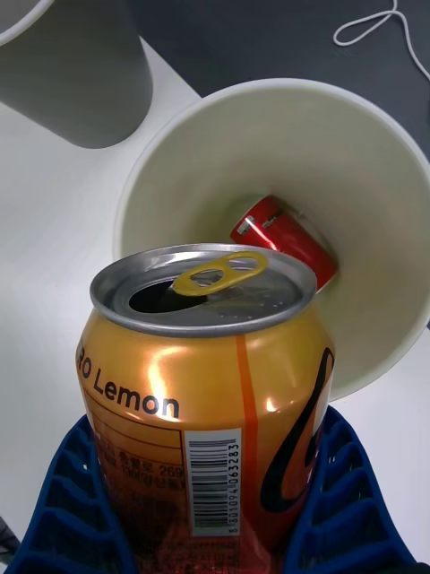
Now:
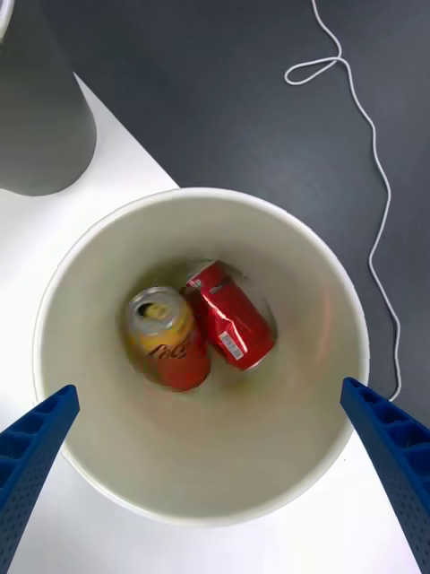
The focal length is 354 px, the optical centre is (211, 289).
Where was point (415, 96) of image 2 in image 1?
out of view
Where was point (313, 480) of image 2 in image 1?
[390, 366]
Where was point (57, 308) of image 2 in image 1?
[132, 211]
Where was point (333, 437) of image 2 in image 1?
[411, 324]
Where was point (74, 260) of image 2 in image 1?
[149, 161]
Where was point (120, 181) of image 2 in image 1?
hidden
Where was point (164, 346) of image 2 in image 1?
hidden
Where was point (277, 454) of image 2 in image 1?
[347, 358]
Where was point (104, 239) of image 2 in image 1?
[175, 142]
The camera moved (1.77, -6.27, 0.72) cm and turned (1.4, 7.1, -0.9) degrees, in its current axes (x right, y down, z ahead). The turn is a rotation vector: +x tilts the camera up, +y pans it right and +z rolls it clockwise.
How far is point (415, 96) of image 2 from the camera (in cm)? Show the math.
In image 1: out of view, so can't triangulate
Depth by eye ≈ 51.4 cm
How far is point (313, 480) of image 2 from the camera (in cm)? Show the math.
In image 1: (390, 366)
Lens distortion: small
With the camera's turn undone = (390, 366) rotated by (-1.4, -7.1, 0.9) degrees = (338, 373)
Disparity in y = 373 − 480 = -107 px
Pixels from centre = 373 − 289 = 84 px
Depth = (focal length × move down − pixels from centre × move ahead) ÷ disparity = (354 × (-6.27) − 84 × 0.72) ÷ (-107) = (-2219.58 − 60.48) ÷ (-107) = -2280.06 ÷ (-107) = 21.3 cm
